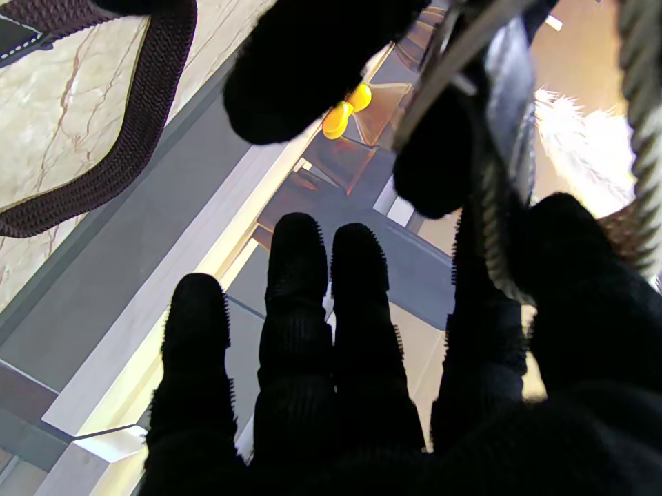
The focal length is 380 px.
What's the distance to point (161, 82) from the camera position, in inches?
Approx. 12.6 inches.

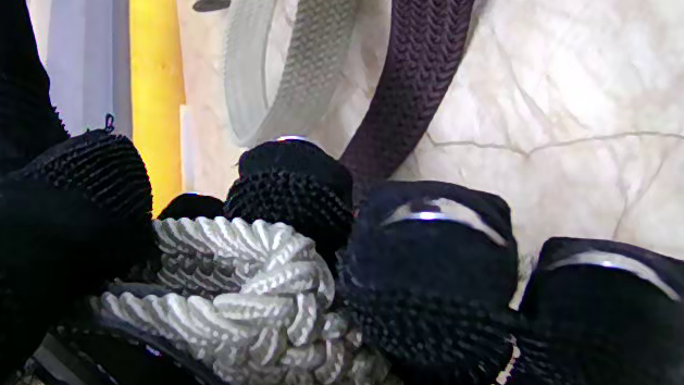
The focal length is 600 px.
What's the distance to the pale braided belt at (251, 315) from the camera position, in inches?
Approx. 3.0 inches.

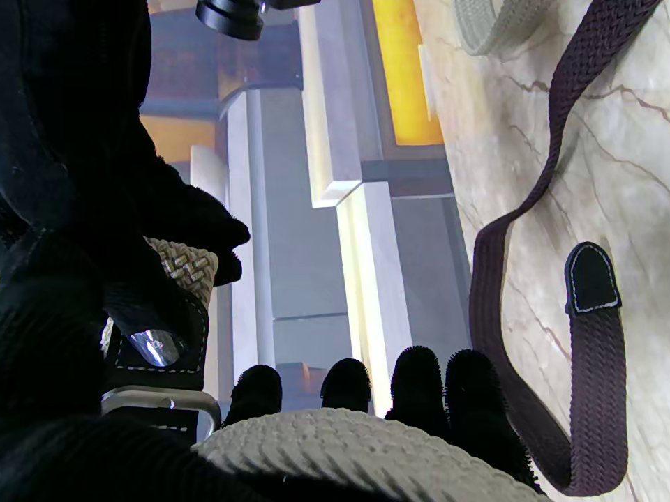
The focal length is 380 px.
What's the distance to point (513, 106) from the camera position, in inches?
Approx. 12.5 inches.

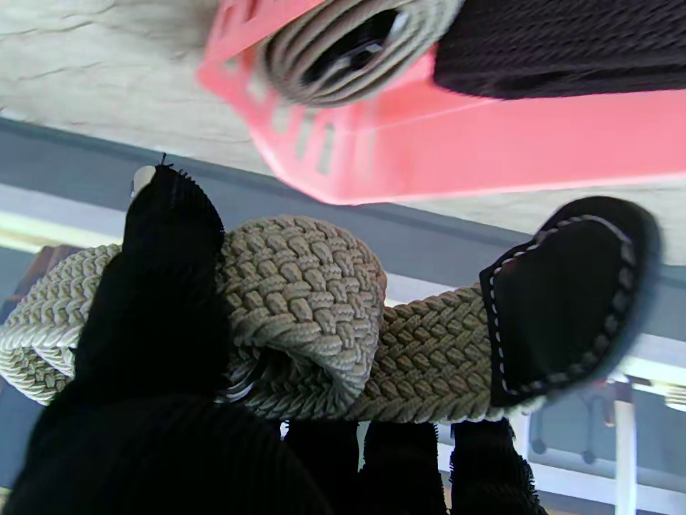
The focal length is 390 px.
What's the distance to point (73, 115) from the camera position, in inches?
Approx. 16.1 inches.

